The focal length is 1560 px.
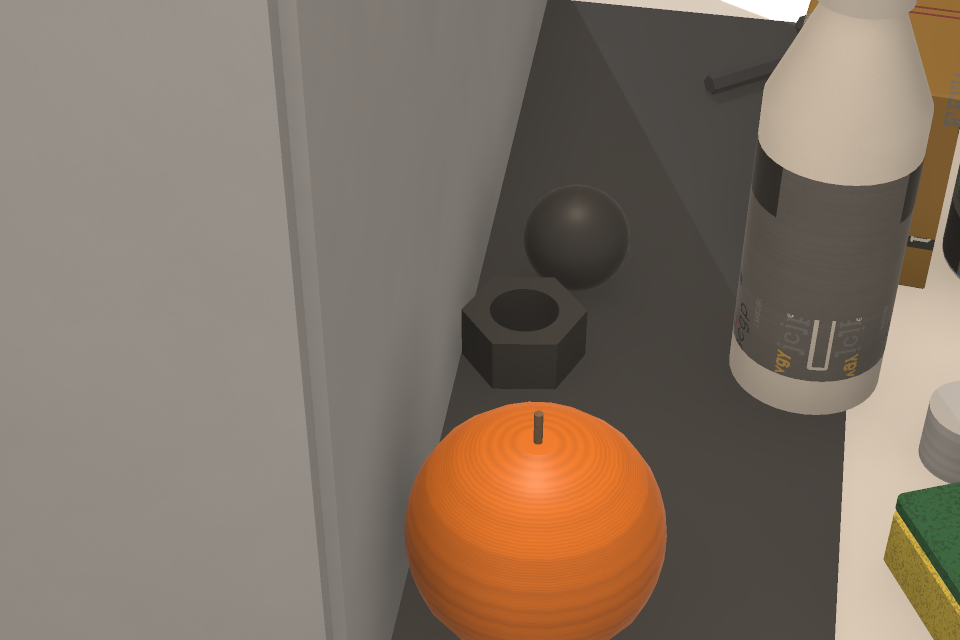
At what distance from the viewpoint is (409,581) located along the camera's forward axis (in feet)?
1.560

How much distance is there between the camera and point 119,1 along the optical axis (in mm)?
277

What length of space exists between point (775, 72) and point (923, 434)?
13.1 centimetres

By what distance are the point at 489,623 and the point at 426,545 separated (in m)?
0.027

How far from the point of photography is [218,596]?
0.373 metres

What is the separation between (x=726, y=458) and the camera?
0.518 meters

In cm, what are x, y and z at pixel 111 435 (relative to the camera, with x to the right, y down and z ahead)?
(-8.2, 2.6, 34.5)

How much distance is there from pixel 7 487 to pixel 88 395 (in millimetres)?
40

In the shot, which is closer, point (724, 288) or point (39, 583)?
point (39, 583)

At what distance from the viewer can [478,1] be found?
1.717 feet

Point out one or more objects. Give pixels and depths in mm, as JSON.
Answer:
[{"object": "nut", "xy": [520, 350], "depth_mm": 535}]

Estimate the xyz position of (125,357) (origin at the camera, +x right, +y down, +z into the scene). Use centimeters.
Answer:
(-7.5, 0.8, 33.0)

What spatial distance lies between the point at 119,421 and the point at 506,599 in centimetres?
12.2

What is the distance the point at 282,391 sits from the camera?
329 millimetres

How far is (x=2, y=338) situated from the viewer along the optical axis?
331mm

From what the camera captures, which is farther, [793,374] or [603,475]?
[793,374]

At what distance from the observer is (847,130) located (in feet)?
1.534

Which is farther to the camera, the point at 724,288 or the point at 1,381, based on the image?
the point at 724,288
